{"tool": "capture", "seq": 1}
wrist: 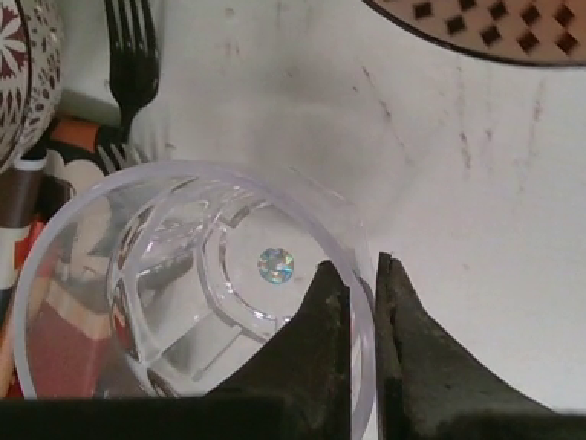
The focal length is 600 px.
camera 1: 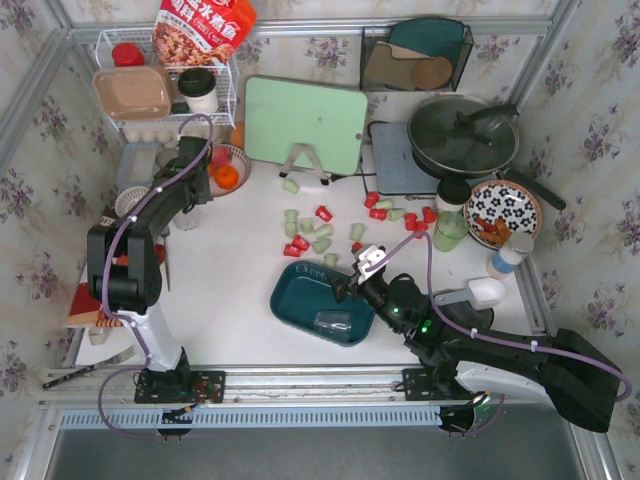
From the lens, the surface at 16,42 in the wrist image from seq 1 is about 26 cm away.
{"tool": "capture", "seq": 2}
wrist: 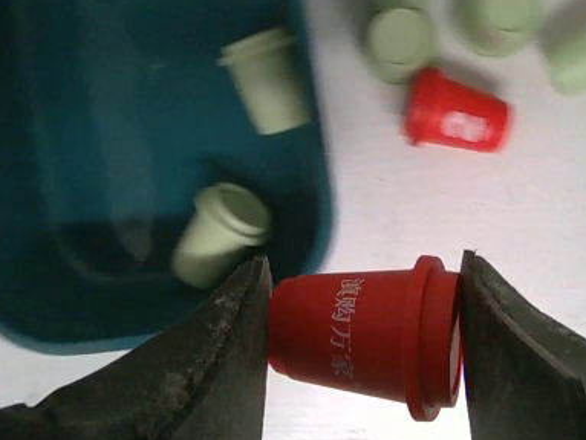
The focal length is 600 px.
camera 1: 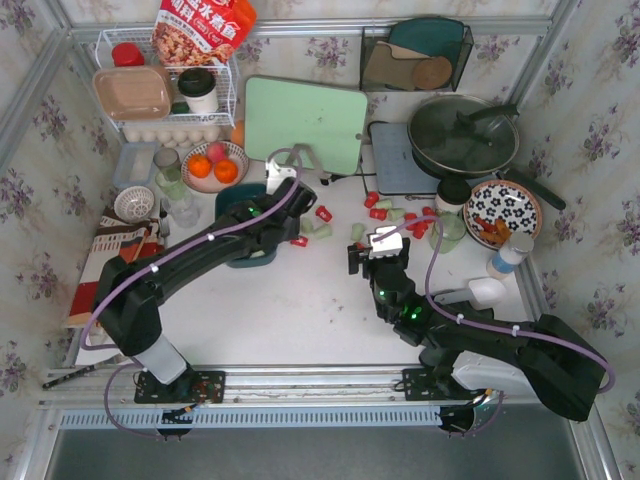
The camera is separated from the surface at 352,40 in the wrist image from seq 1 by 23 cm.
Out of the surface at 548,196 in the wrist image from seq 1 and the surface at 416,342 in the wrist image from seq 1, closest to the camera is the surface at 416,342 in the wrist image from seq 1.
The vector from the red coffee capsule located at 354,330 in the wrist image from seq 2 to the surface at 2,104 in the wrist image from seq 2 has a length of 23 cm.
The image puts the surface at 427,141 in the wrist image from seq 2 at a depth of 26 cm.
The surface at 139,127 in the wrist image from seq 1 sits 26 cm from the camera.
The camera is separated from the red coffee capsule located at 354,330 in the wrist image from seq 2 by 12 cm.
